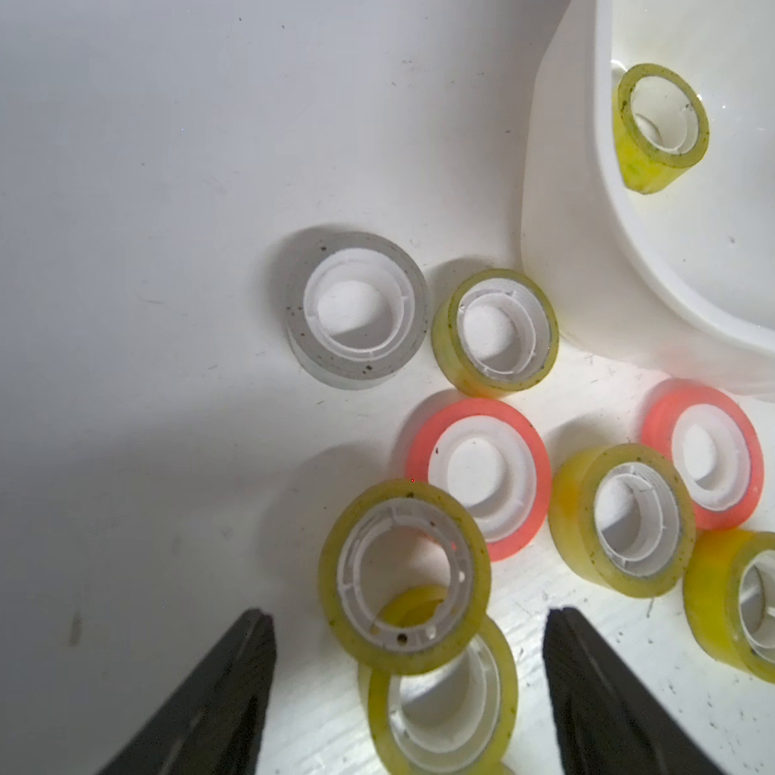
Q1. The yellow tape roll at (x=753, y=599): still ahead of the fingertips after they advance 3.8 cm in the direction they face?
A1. Yes.

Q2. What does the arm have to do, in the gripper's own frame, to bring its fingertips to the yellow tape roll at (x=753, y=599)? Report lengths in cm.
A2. The gripper should go 14.0 cm to the right, 6.8 cm down and 5.8 cm forward.

